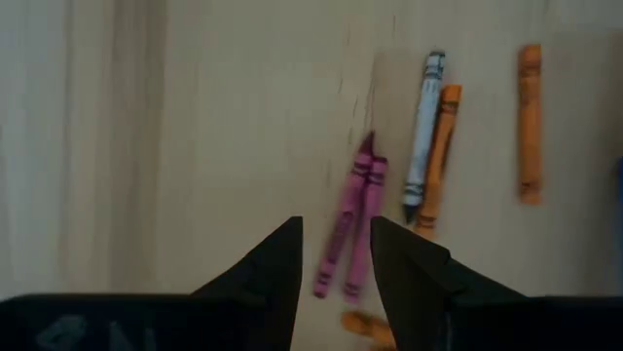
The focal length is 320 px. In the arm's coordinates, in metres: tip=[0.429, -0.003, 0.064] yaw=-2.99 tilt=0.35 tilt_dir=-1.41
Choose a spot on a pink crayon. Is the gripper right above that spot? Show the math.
Pink crayon: pixel (351, 195)
Where the gripper would land: (333, 214)
Offset right in the image ≈ 0.010 m
Offset up in the image ≈ 0.011 m
Image right, in the arm's axes = (cos(yaw), sin(yaw)) = (cos(-2.99), sin(-2.99)) = (-0.989, -0.151)
Image up, in the arm's axes = (-sin(yaw), cos(yaw)) = (0.151, -0.989)
Move = offset right × image right + offset up × image up = 0.010 × (-0.989, -0.151) + 0.011 × (0.151, -0.989) = (-0.008, -0.012) m
New position = tip + move = (0.429, -0.003) + (-0.008, -0.012) = (0.421, -0.015) m
Distance to move = √((-0.008)² + (-0.012)²) = 0.014 m
Lined up (within 0.02 m)? 0.014 < 0.02, so yes
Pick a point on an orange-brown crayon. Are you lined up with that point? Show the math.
Orange-brown crayon: pixel (531, 179)
Where the gripper would land: (333, 214)
Offset right in the image ≈ 0.103 m
Offset up in the image ≈ 0.019 m
Image right, in the arm's axes = (cos(yaw), sin(yaw)) = (cos(-2.99), sin(-2.99)) = (-0.989, -0.151)
Image up, in the arm's axes = (-sin(yaw), cos(yaw)) = (0.151, -0.989)
Move = offset right × image right + offset up × image up = 0.103 × (-0.989, -0.151) + 0.019 × (0.151, -0.989) = (-0.099, -0.034) m
New position = tip + move = (0.429, -0.003) + (-0.099, -0.034) = (0.330, -0.037) m
Distance to move = √((-0.099)² + (-0.034)²) = 0.105 m
Lined up (within 0.02 m)? 0.105 ≥ 0.02, so no
